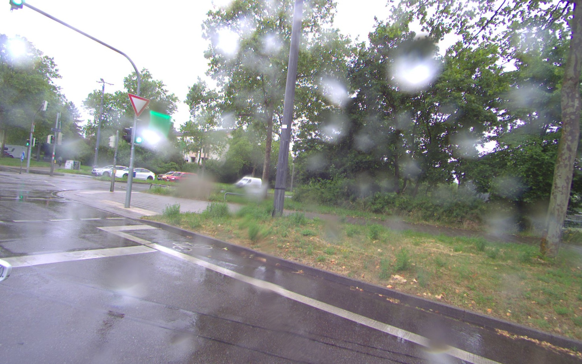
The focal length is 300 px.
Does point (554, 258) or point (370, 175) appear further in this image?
point (370, 175)

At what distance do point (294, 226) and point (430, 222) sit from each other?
795 cm

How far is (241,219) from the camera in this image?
9525mm

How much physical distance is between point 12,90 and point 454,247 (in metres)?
51.6

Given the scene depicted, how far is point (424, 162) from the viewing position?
1794cm

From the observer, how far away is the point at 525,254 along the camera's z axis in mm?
6549

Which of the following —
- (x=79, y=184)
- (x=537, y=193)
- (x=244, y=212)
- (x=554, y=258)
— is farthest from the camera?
(x=79, y=184)

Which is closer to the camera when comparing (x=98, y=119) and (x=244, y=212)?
(x=244, y=212)

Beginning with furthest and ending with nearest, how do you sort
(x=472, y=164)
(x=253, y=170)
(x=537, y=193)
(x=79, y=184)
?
(x=253, y=170) > (x=79, y=184) > (x=472, y=164) > (x=537, y=193)

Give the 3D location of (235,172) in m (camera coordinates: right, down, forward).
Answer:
(-12.45, -3.81, 65.81)

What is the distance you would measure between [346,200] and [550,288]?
12937 mm

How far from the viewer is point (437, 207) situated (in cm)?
1411

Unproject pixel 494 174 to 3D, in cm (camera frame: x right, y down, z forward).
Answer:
(939, -69, 1388)

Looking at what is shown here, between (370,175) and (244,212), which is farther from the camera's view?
(370,175)

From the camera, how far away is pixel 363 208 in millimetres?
16252

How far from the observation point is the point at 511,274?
19.1ft

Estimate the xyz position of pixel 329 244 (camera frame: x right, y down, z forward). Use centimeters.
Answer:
(88, 126, 716)

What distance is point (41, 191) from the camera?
12986 millimetres

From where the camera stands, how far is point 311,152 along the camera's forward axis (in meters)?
36.6

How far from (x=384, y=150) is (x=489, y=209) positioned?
7326 millimetres

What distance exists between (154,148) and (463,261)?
61789mm

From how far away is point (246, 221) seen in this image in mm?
8659

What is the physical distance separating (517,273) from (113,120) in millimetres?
46146
